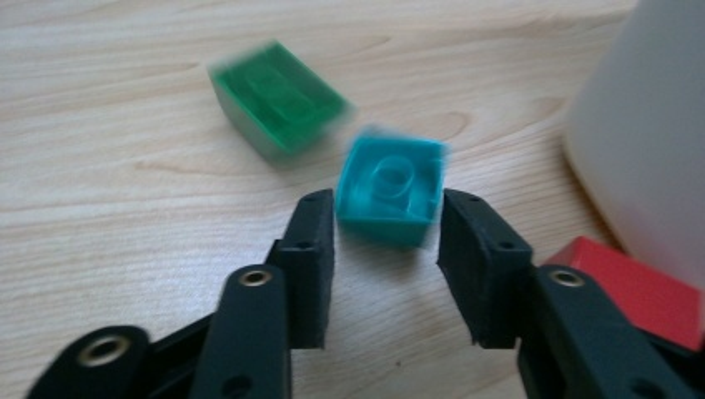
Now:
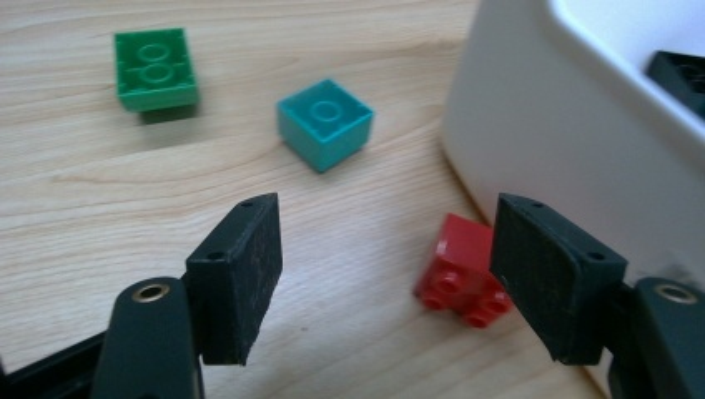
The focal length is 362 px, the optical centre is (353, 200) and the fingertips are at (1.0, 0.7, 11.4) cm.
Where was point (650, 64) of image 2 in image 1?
out of view
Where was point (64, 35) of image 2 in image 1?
[151, 10]
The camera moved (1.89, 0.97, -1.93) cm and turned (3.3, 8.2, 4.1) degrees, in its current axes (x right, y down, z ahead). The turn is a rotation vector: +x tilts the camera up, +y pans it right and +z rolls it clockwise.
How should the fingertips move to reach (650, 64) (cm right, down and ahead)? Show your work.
In image 1: out of view, so can't triangulate
Estimated depth ≈ 22.1 cm
Right of the camera ≈ 18.4 cm
Down from the camera ≈ -8.4 cm
Offset = (right, down, depth) − fingertips = (18.4, -8.4, 22.1) − (1.0, 0.7, 11.4) = (17.4, -9.1, 10.7) cm
If I closed now, would that point be between the fingertips? no
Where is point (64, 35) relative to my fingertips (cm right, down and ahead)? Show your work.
In image 1: (151, 10)
Lens distortion: small
Without the rotation = (151, 10) rotated by (-3.3, -8.2, -4.1) degrees = (70, 36)
Disparity in x = 70 − 64 = 6 px, too small to triangulate
Estimated depth ≈ 20.2 cm
Right of the camera ≈ -16.3 cm
Down from the camera ≈ -9.3 cm
Offset = (right, down, depth) − fingertips = (-16.3, -9.3, 20.2) − (1.0, 0.7, 11.4) = (-17.3, -10.0, 8.8) cm
If I closed now, would that point be between the fingertips? no
